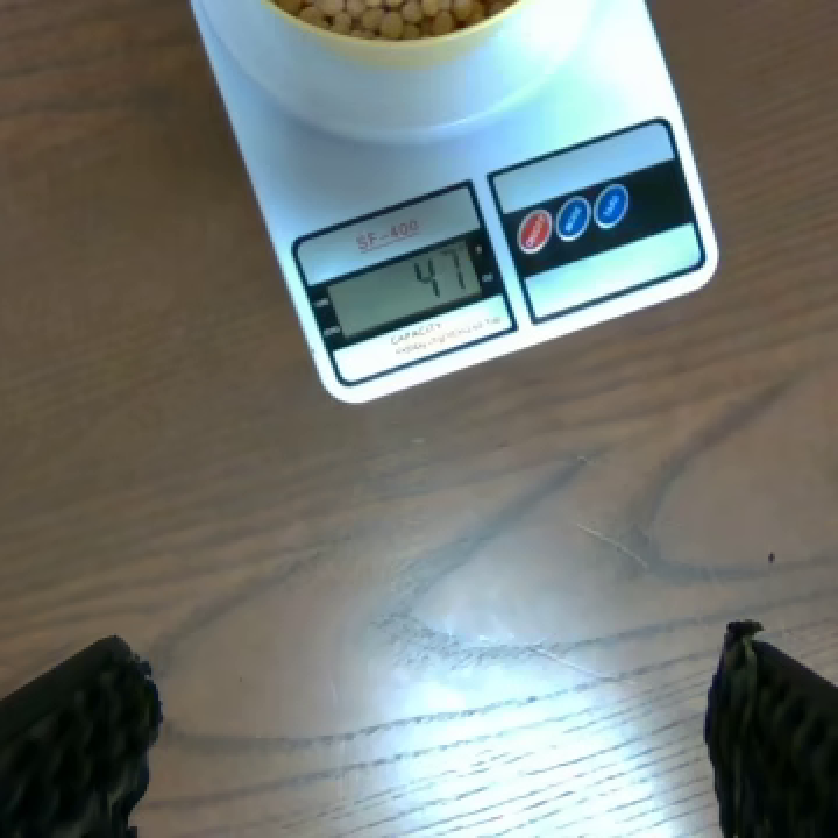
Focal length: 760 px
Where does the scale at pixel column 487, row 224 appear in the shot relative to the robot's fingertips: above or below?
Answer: Above.
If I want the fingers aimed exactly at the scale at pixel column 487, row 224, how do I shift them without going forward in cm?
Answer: 1.8 centimetres to the right and 1.7 centimetres up.
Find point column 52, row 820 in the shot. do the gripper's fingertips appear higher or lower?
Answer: Higher.
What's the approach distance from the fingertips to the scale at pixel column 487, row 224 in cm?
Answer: Roughly 19.9 centimetres.
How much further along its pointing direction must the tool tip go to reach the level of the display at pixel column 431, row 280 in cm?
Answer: Roughly 19.3 centimetres.
